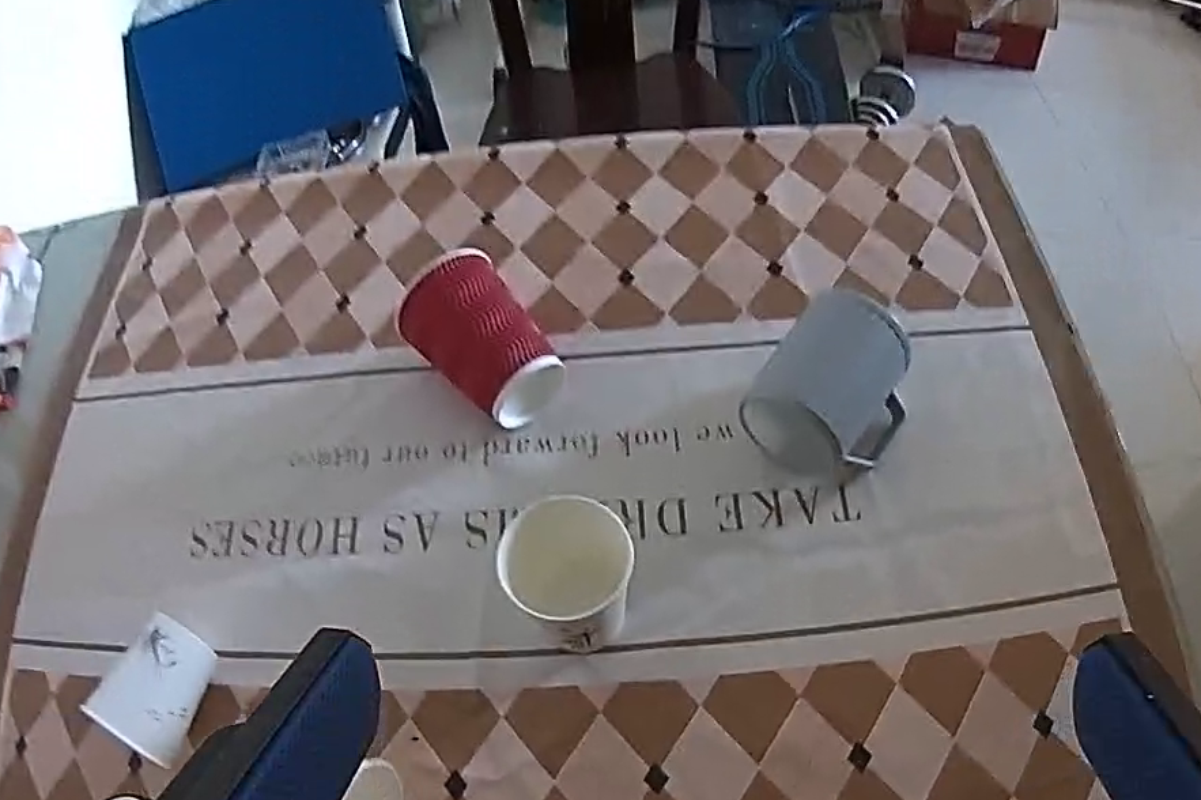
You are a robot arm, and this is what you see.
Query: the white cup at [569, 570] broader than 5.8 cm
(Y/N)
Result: Y.
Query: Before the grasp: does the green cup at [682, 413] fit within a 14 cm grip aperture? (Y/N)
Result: I can't spot any green cup.
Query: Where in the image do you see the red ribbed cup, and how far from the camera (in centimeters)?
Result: [480, 335], 56 cm
